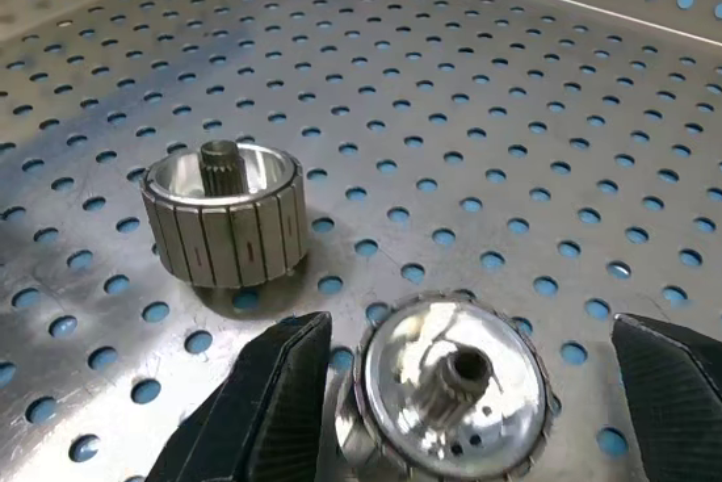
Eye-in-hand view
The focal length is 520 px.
Edge to edge, the metal roller seen at (225, 205) spans 33 mm.
The distance from the camera to the metal roller seen at (225, 205) is 107 mm.
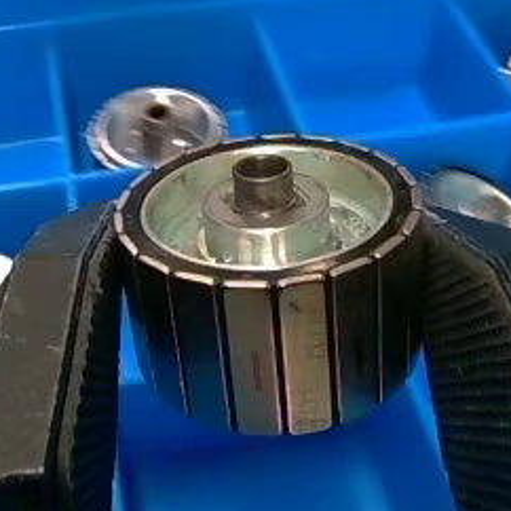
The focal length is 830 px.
The distance from the camera to the metal roller seen at (275, 248) is 85 mm.
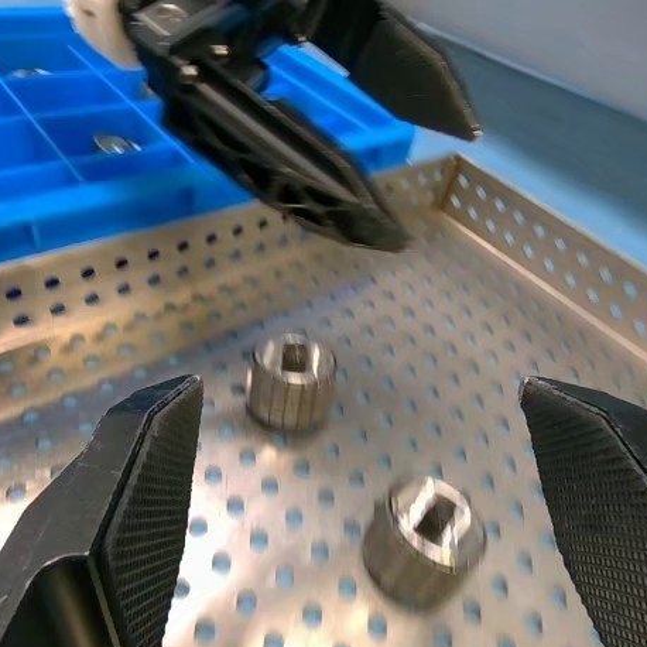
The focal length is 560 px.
The distance from the camera to the metal roller seen at (291, 387) is 207 mm.
